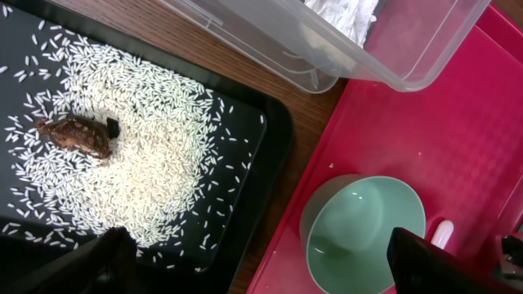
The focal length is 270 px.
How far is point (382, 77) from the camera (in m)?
0.143
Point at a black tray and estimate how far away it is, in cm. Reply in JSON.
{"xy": [209, 281], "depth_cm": 24.4}
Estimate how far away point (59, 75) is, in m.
0.189
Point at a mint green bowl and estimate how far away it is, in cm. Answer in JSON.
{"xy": [358, 207], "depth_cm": 27.6}
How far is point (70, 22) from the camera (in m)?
0.180
